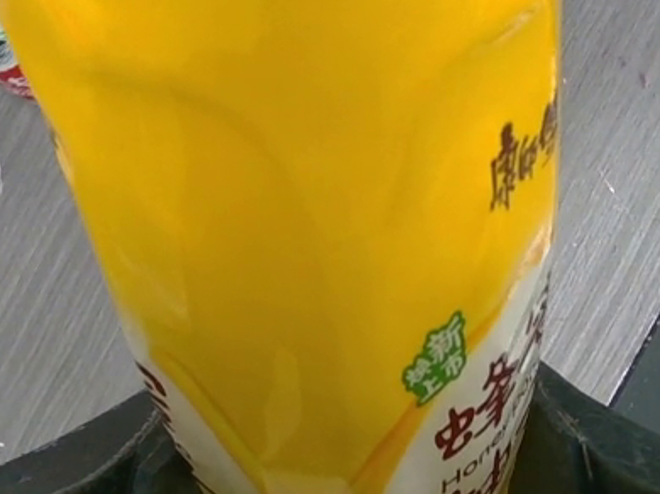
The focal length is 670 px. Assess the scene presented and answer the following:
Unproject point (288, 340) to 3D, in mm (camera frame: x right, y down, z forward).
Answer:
(-4, 9, 63)

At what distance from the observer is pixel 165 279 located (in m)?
0.063

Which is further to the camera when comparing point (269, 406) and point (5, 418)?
point (5, 418)

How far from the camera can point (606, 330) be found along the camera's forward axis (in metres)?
0.347

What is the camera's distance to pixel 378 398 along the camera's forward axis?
6.7cm

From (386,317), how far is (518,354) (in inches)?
0.94

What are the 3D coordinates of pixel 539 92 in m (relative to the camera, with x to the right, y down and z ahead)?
(0.019, -0.014, 0.059)

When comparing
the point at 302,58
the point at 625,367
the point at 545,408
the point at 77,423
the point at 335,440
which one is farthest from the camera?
the point at 77,423

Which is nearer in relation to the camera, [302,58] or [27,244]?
[302,58]

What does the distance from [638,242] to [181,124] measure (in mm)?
347

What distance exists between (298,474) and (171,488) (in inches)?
1.16

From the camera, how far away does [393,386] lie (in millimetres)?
67

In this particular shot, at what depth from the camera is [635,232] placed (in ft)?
1.151

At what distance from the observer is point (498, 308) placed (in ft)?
0.223

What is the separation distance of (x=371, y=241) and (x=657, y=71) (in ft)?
1.190

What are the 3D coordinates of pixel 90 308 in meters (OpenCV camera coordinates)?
(-0.138, 0.036, 0.392)

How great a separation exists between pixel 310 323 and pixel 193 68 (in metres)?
0.025

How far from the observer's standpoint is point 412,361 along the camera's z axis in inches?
2.57

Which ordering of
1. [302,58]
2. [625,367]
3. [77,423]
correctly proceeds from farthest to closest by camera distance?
[77,423], [625,367], [302,58]

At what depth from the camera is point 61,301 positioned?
396 millimetres

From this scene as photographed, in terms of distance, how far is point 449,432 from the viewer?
75mm

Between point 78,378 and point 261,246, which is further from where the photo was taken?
point 78,378

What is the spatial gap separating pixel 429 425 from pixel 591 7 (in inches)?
14.18
